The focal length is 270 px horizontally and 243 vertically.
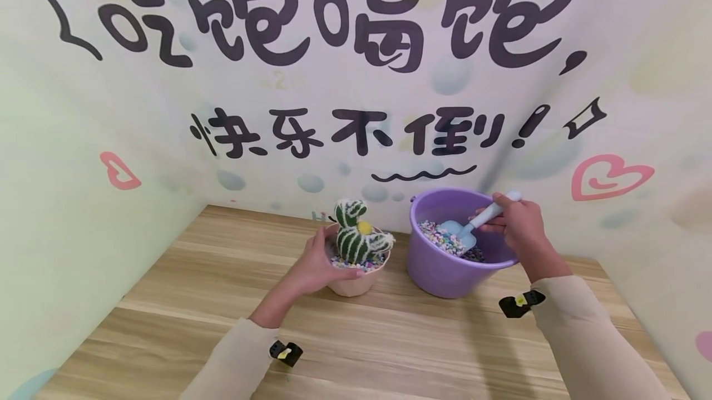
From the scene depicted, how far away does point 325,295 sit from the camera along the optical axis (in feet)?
1.714

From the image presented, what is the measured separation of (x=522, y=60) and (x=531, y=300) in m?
0.355

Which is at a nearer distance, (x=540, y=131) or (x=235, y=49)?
(x=235, y=49)

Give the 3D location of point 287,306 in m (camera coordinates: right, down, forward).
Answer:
(-0.097, 0.165, 0.371)

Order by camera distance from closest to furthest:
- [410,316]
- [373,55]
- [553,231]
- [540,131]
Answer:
[373,55] < [540,131] < [410,316] < [553,231]

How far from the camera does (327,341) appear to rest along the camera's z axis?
46.2 cm

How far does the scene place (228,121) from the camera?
46.4cm

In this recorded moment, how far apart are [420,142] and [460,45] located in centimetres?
16.6

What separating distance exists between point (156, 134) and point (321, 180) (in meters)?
0.325

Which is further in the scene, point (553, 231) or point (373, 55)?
point (553, 231)

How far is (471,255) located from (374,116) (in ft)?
1.255

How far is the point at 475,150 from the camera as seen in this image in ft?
1.559

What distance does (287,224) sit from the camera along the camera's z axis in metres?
0.675

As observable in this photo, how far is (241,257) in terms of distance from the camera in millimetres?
595

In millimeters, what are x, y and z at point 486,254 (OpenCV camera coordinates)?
(282, 132, 579)

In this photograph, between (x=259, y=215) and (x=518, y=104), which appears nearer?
(x=518, y=104)

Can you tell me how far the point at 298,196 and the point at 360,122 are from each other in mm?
263

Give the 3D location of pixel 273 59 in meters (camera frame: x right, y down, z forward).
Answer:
(-0.122, -0.225, 0.386)

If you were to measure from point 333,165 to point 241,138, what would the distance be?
0.590 feet

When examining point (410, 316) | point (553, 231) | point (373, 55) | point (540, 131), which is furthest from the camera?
point (553, 231)

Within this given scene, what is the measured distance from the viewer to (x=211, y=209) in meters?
0.698

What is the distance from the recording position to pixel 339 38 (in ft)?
1.201

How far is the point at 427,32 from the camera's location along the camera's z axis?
34.4cm
